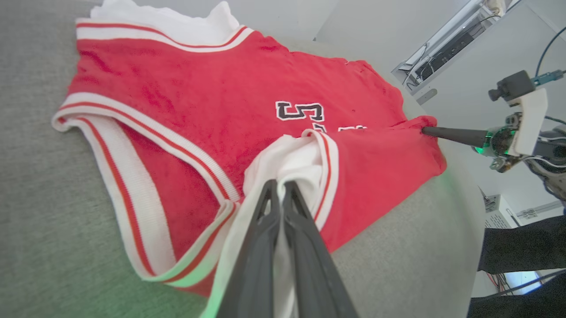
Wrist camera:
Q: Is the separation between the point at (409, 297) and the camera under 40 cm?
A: Yes
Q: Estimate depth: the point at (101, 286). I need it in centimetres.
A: Approximately 10.5 cm
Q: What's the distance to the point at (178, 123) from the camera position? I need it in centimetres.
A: Approximately 17.0 cm
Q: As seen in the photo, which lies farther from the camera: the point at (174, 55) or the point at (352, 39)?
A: The point at (352, 39)
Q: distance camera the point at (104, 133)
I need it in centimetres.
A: Approximately 13.8 cm
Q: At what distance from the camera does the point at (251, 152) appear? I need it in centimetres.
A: Approximately 18.8 cm
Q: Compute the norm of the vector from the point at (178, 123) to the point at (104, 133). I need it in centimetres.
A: Approximately 4.8 cm
